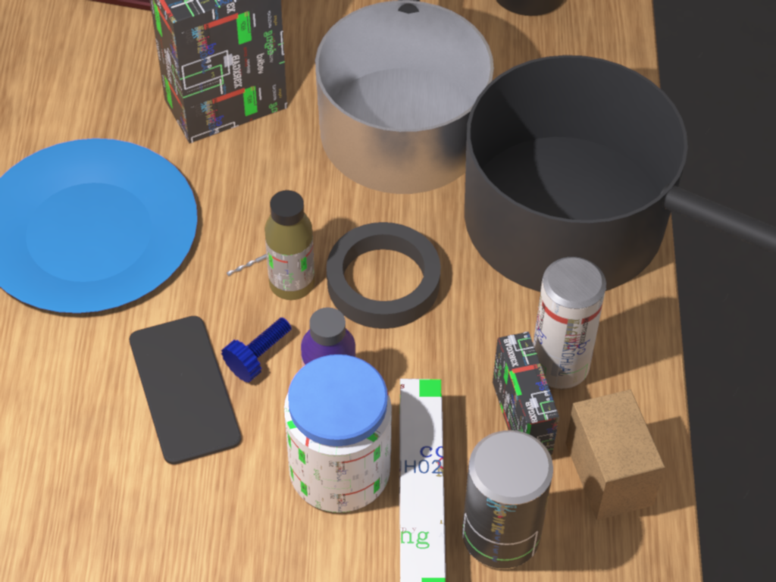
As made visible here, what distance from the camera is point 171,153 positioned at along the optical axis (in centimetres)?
162.0

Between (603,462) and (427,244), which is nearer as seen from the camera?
(603,462)

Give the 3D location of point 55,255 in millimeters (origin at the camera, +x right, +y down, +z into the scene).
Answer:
(-312, -33, 1541)

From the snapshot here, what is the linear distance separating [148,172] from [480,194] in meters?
0.33

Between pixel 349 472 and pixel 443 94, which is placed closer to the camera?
pixel 349 472

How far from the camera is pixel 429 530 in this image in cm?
133.4

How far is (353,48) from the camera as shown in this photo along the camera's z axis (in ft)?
5.37

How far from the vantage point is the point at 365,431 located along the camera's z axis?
1.30 meters

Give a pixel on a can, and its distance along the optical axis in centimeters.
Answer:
(568, 320), 137.4 centimeters

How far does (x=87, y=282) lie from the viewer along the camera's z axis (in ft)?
5.00

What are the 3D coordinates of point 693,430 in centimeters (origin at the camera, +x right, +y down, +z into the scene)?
(44.8, 20.4, 241.2)

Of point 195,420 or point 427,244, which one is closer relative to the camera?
point 195,420

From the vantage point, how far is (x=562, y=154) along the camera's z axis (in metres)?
1.62

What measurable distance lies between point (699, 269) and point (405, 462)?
1313mm

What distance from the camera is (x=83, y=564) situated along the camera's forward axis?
1.36m

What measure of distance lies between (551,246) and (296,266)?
22.9 cm

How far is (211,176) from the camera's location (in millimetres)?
1604

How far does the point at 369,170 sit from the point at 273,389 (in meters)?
0.25
